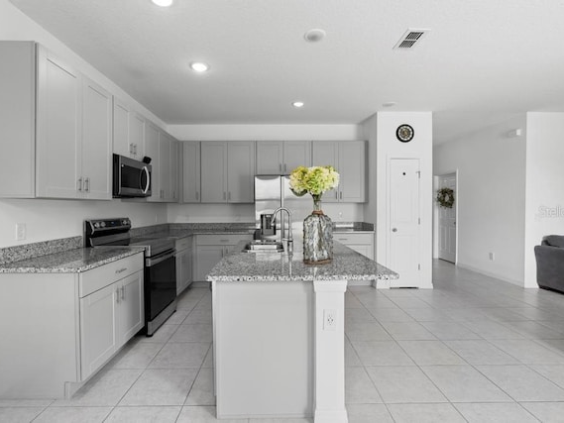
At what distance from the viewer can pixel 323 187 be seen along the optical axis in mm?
2111

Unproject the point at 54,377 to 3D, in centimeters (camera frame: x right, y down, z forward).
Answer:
(-148, 108, 209)

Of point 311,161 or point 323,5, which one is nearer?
point 323,5

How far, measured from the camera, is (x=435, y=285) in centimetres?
513

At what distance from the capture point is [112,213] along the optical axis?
3665 millimetres

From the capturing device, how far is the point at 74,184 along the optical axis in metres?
2.53

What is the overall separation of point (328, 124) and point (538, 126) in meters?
3.16

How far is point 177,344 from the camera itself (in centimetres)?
300

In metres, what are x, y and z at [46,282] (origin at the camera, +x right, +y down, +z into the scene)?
(-1.51, 0.46, 2.06)

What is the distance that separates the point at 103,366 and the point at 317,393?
1716 millimetres

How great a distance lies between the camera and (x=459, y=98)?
166 inches

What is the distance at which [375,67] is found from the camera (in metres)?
3.27

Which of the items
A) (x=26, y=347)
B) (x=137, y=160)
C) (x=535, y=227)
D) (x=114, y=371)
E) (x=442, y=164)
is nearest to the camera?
(x=26, y=347)

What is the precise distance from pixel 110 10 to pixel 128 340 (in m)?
2.60

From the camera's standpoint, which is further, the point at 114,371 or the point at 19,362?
the point at 114,371

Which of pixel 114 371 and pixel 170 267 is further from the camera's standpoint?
pixel 170 267

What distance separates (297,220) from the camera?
498 centimetres

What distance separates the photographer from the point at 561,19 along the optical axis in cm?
242

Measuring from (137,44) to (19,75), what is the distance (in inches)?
37.9

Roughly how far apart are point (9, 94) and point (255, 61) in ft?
6.40

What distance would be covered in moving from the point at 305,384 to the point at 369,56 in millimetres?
2787

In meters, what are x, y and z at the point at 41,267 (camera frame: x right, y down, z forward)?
(-1.53, 0.36, 2.04)

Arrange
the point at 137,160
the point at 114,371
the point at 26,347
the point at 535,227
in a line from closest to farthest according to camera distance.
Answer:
1. the point at 26,347
2. the point at 114,371
3. the point at 137,160
4. the point at 535,227
